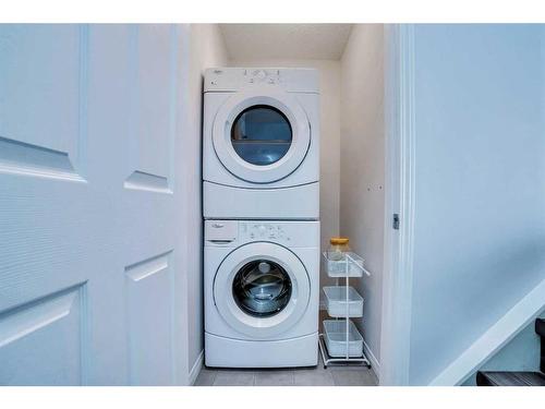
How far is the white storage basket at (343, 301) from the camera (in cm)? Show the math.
Endpoints: (325, 301), (363, 301)
True size ~ 22.8 cm
Size in pixels = 363 - 325 = 38 px
Focal length ~ 280 px
Depth = focal length * true size / size in pixels = 280 * 22.8 / 38 = 168.0 cm
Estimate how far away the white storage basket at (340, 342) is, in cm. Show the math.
Endpoints: (323, 338), (363, 338)
True size ~ 24.7 cm
Size in pixels = 363 - 323 = 40 px
Depth = focal length * true size / size in pixels = 280 * 24.7 / 40 = 172.9 cm
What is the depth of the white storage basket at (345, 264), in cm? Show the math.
Endpoints: (325, 270), (366, 270)
True size ~ 24.2 cm
Size in pixels = 366 - 325 = 41 px
Depth = focal length * true size / size in pixels = 280 * 24.2 / 41 = 165.3 cm
